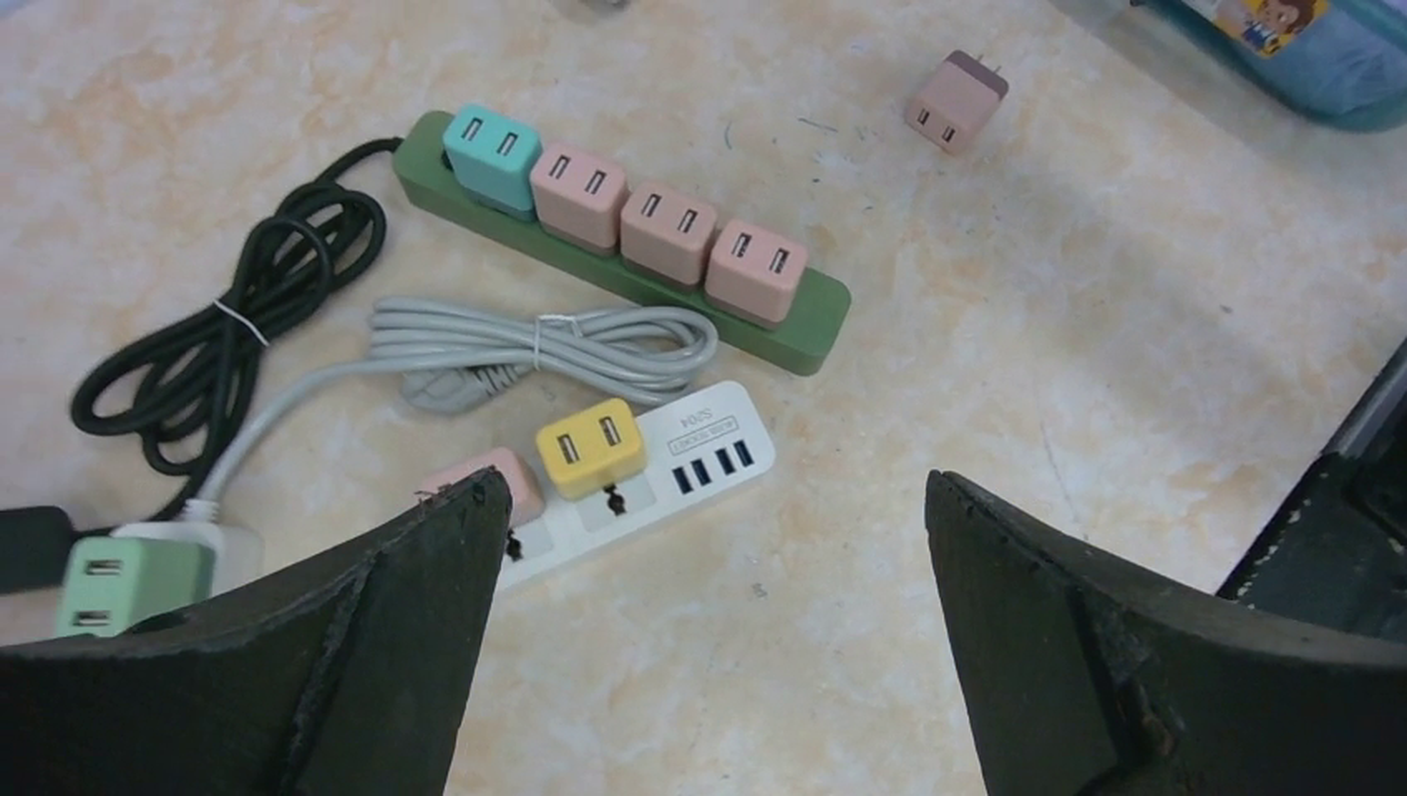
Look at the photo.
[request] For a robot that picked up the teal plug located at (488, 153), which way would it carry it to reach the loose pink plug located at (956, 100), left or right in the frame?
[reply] right
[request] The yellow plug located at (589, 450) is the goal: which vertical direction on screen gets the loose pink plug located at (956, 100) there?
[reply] down
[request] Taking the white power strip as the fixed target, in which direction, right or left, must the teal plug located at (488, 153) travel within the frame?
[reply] right
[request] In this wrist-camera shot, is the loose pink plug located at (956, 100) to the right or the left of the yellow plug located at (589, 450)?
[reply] right
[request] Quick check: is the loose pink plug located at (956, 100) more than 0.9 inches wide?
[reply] yep
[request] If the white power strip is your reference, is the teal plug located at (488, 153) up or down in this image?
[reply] up
